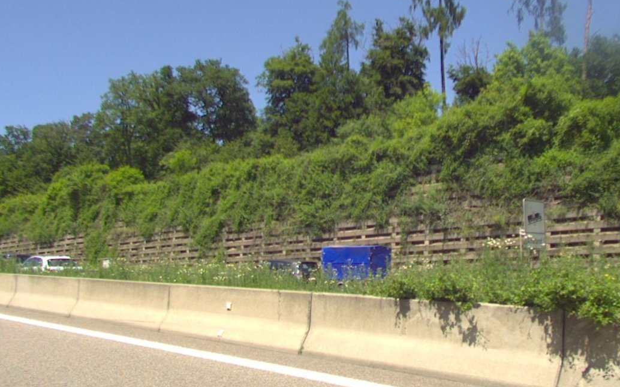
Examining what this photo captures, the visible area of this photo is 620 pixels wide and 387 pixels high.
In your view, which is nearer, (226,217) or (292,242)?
(292,242)

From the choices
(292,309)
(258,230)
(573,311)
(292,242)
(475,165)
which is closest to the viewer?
(573,311)

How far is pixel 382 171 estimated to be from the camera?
37.4 meters

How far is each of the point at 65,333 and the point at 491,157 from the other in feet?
87.0

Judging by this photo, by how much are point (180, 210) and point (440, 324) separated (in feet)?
158

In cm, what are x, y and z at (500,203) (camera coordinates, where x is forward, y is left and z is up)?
(3126, -1016, -53)

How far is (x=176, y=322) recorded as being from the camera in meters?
10.0

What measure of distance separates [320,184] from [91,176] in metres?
34.9

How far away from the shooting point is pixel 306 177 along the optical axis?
138ft

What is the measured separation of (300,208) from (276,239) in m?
3.00

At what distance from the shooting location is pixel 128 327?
11.1m

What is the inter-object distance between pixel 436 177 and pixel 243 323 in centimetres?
2752

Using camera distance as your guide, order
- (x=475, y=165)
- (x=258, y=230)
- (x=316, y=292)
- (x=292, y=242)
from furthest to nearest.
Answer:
(x=258, y=230)
(x=292, y=242)
(x=475, y=165)
(x=316, y=292)

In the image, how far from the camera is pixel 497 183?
31570mm

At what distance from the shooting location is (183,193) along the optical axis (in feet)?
175

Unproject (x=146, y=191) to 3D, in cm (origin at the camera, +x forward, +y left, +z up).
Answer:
(5806, 1548, 15)

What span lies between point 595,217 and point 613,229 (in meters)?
0.95

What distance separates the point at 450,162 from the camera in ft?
112

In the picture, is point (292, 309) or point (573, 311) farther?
point (292, 309)

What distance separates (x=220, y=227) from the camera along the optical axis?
47993 mm

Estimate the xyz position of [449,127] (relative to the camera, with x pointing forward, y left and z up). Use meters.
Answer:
(33.79, -7.93, 3.64)

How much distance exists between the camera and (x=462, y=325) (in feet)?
20.8

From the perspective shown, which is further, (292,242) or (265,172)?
(265,172)
